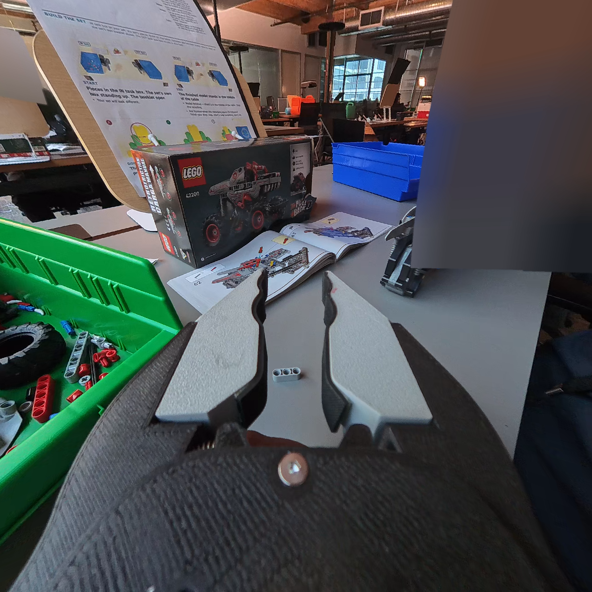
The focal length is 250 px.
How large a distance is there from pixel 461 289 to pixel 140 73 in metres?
0.552

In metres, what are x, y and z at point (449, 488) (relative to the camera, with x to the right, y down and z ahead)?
(0.030, 0.037, 0.048)

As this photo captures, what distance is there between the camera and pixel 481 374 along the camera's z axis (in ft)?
0.700

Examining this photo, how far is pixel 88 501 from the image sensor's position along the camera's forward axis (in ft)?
0.159

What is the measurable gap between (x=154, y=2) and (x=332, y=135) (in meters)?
3.314

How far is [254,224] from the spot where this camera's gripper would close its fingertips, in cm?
27.1

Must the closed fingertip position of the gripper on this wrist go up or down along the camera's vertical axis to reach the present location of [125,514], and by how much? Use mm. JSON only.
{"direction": "down", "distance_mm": 54}

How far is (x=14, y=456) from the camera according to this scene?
11.4 cm

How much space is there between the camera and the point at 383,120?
326.5 cm

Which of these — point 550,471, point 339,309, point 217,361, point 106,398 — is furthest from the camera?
point 550,471

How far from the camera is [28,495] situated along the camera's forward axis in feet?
0.382

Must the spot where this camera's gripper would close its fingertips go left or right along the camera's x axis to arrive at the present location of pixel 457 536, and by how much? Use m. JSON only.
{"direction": "right", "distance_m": 0.027}

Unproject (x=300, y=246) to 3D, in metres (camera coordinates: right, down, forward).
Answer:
(0.007, -0.072, 0.359)

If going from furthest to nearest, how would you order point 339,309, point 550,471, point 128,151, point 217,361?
1. point 128,151
2. point 550,471
3. point 339,309
4. point 217,361

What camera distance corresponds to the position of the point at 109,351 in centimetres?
21.6

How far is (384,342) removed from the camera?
0.085m

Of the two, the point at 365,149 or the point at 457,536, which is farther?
the point at 365,149

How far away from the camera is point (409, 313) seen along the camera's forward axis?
27.6 cm

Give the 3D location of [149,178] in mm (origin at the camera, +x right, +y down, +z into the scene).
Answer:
(-182, -146, 309)

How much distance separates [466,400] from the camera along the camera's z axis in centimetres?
6.7

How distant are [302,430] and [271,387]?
4.2 centimetres

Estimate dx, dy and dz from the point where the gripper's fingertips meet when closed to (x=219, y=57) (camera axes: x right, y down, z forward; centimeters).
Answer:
(-14.5, -43.7, 31.8)

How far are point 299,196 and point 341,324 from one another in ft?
1.354

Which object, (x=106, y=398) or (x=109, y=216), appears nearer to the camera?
(x=106, y=398)

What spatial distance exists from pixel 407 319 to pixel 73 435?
27.7 cm
